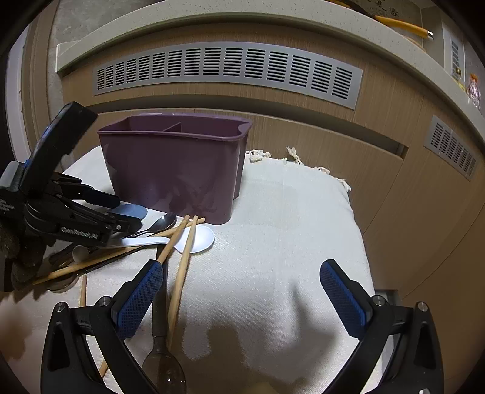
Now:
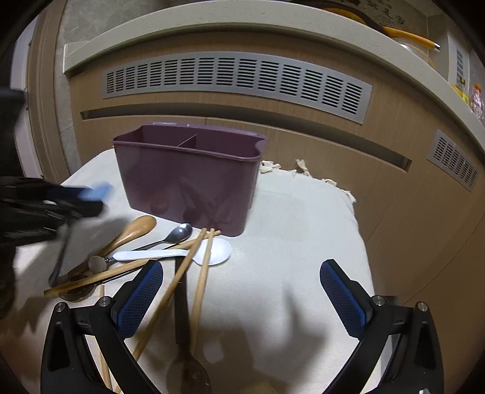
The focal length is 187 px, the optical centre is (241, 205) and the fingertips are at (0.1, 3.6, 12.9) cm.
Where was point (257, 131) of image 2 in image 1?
[243, 117]
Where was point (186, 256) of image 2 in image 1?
[167, 244]
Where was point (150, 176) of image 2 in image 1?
[134, 164]
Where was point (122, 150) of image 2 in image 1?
[108, 140]
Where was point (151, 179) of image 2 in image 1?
[136, 168]
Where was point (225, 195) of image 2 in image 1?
[209, 183]
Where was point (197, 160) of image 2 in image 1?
[180, 145]
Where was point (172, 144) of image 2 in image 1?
[156, 130]
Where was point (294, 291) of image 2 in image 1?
[287, 282]
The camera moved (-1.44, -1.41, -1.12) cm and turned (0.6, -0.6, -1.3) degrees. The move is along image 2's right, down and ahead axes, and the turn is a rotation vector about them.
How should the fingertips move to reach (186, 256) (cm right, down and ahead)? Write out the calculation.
Same point in image 1: (167, 244)
Lens distortion: too large to triangulate
Estimated depth ~ 18.7 cm
Right of the camera ~ -5.8 cm
Down from the camera ~ 5.4 cm
Offset = (right, down, depth) - fingertips = (-5.8, 5.4, 18.7) - (0.1, 3.6, 12.9) = (-5.9, 1.8, 5.8) cm
If I closed now, would that point be between the fingertips? no
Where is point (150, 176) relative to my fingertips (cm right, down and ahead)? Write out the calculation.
Same point in image 1: (134, 164)
Lens distortion: too large to triangulate
Estimated depth ~ 19.8 cm
Right of the camera ~ -10.7 cm
Down from the camera ~ -3.4 cm
Offset = (right, down, depth) - fingertips = (-10.7, -3.4, 19.8) - (0.1, 3.6, 12.9) = (-10.8, -7.0, 6.9) cm
If I closed now, would that point be between the fingertips? no
